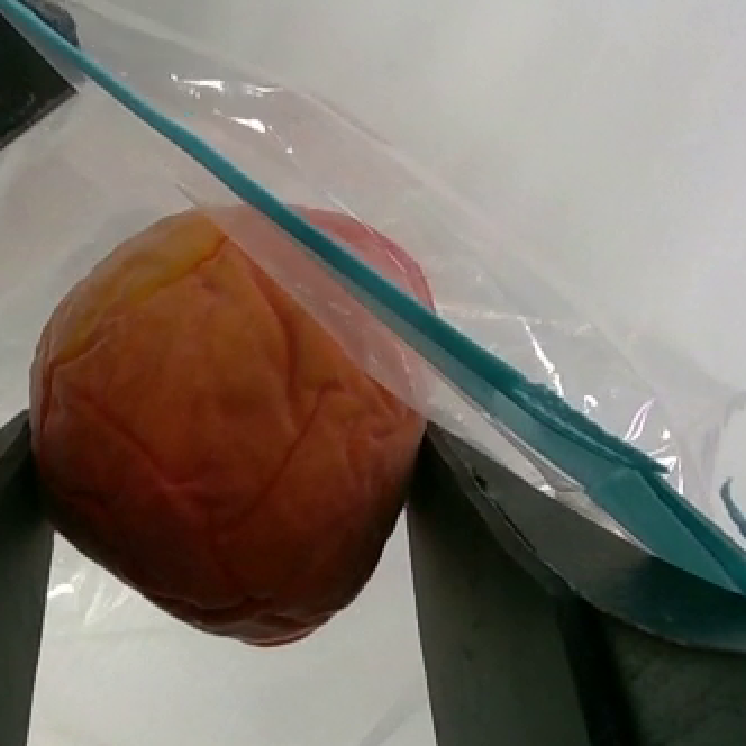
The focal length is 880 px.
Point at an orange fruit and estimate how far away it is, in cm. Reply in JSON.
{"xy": [223, 459], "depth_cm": 10.7}
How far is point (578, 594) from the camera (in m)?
0.075
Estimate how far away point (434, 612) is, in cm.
11.8
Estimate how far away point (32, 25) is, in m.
0.119
